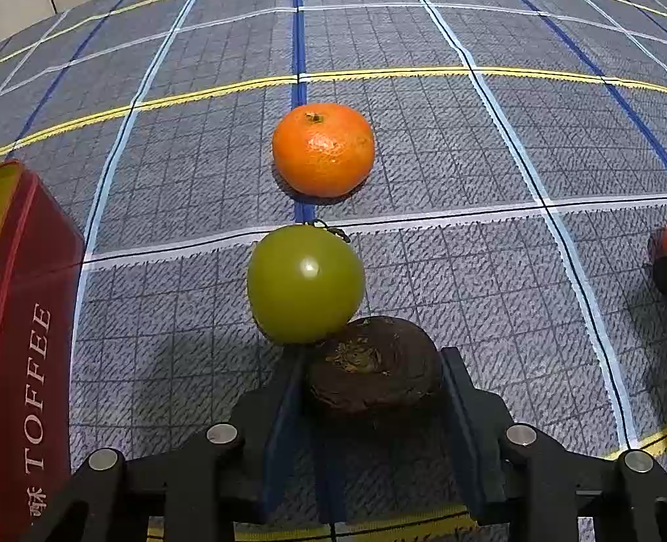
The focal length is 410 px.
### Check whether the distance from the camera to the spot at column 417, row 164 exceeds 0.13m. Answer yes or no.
Yes

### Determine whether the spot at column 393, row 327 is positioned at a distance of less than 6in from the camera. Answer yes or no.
Yes

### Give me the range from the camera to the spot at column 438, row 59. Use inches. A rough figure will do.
9in

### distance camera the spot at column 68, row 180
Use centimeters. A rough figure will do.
18cm

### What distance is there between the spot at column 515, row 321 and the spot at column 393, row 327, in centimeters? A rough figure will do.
5cm

